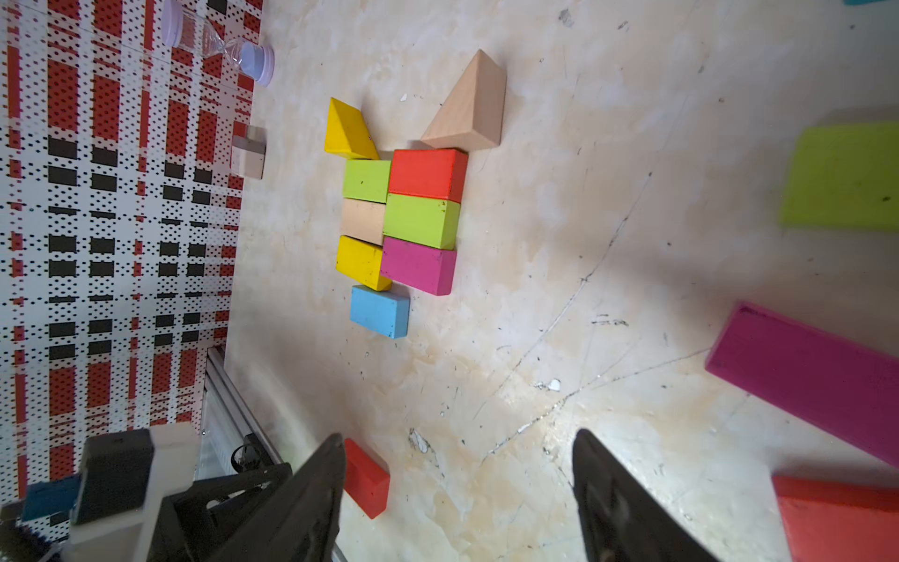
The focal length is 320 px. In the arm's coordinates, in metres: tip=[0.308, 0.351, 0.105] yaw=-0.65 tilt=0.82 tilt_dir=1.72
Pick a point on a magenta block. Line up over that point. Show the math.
Magenta block: pixel (822, 377)
Where the gripper would land: (562, 387)
Offset right in the image: about 0.092 m
Offset up in the image: about 0.021 m
Image right, in the arm's axes = (cos(yaw), sin(yaw)) = (cos(-0.65), sin(-0.65)) = (0.796, -0.605)
Image up, in the arm's axes = (-sin(yaw), cos(yaw)) = (0.605, 0.796)
Move = offset right * image right + offset up * image up = 0.092 * (0.796, -0.605) + 0.021 * (0.605, 0.796) = (0.086, -0.039) m
Goal = tip + move = (0.308, 0.351) + (0.086, -0.039) = (0.394, 0.312) m
Length of the move = sqrt(0.086^2 + (-0.039)^2) = 0.094 m
Lined up before the move (within 0.02 m)? 0.094 >= 0.02, so no
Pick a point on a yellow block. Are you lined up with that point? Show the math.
Yellow block: pixel (360, 254)
Where the gripper would land: (562, 387)
Offset right in the image: about -0.157 m
Offset up in the image: about 0.078 m
Image right, in the arm's axes = (cos(yaw), sin(yaw)) = (cos(-0.65), sin(-0.65)) = (0.796, -0.605)
Image up, in the arm's axes = (-sin(yaw), cos(yaw)) = (0.605, 0.796)
Move = offset right * image right + offset up * image up = -0.157 * (0.796, -0.605) + 0.078 * (0.605, 0.796) = (-0.078, 0.157) m
Goal = tip + move = (0.308, 0.351) + (-0.078, 0.157) = (0.230, 0.508) m
Length of the move = sqrt((-0.078)^2 + 0.157^2) = 0.175 m
Lined up (within 0.02 m)? 0.175 >= 0.02, so no
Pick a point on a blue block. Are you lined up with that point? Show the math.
Blue block: pixel (379, 309)
Where the gripper would land: (562, 387)
Offset right in the image: about -0.136 m
Offset up in the image: about 0.036 m
Image right, in the arm's axes = (cos(yaw), sin(yaw)) = (cos(-0.65), sin(-0.65)) = (0.796, -0.605)
Image up, in the arm's axes = (-sin(yaw), cos(yaw)) = (0.605, 0.796)
Move = offset right * image right + offset up * image up = -0.136 * (0.796, -0.605) + 0.036 * (0.605, 0.796) = (-0.086, 0.111) m
Goal = tip + move = (0.308, 0.351) + (-0.086, 0.111) = (0.222, 0.462) m
Length of the move = sqrt((-0.086)^2 + 0.111^2) = 0.140 m
Lined up (within 0.02 m)? 0.140 >= 0.02, so no
